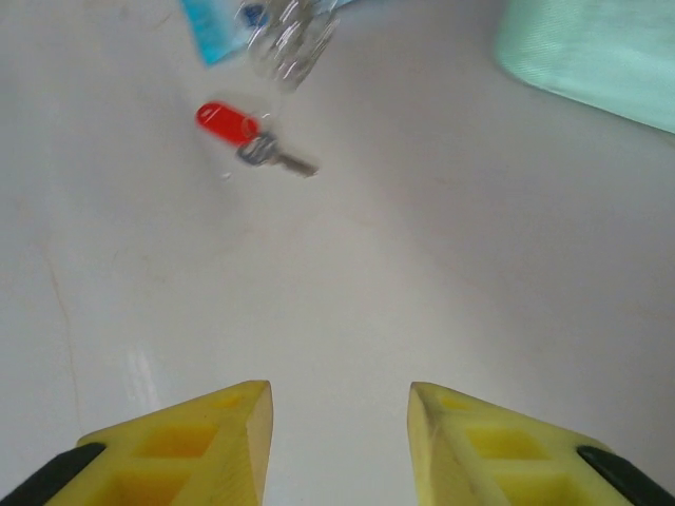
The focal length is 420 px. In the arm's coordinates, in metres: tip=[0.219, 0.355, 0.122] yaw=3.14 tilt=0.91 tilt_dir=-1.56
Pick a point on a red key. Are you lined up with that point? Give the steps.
Red key: pixel (228, 121)
Where the gripper would land if it went straight down: (344, 425)
Error right in the picture: about -0.074 m
Error up in the picture: about 0.181 m
Picture right, in the arm's axes = (cos(yaw), sin(yaw)) = (cos(3.14), sin(3.14)) = (-1.000, 0.002)
Picture up, in the arm's axes = (-sin(yaw), cos(yaw)) = (-0.002, -1.000)
Move = error right * picture right + error up * picture up = -0.074 * (-1.000, 0.002) + 0.181 * (-0.002, -1.000) = (0.074, -0.181) m
Goal = tip + move = (0.219, 0.355) + (0.074, -0.181) = (0.293, 0.174) m
Length of the move = sqrt(0.074^2 + (-0.181)^2) = 0.196 m
Lined up (within 0.02 m)? 0.196 >= 0.02, so no
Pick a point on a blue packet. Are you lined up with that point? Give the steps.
Blue packet: pixel (211, 25)
Where the gripper would land if it went straight down: (344, 425)
Error right in the picture: about -0.096 m
Error up in the picture: about 0.270 m
Picture right, in the arm's axes = (cos(yaw), sin(yaw)) = (cos(3.14), sin(3.14)) = (-1.000, 0.002)
Picture up, in the arm's axes = (-sin(yaw), cos(yaw)) = (-0.002, -1.000)
Move = error right * picture right + error up * picture up = -0.096 * (-1.000, 0.002) + 0.270 * (-0.002, -1.000) = (0.095, -0.270) m
Goal = tip + move = (0.219, 0.355) + (0.095, -0.270) = (0.314, 0.085) m
Length of the move = sqrt(0.095^2 + (-0.270)^2) = 0.286 m
Lined up (within 0.02 m)? 0.286 >= 0.02, so no
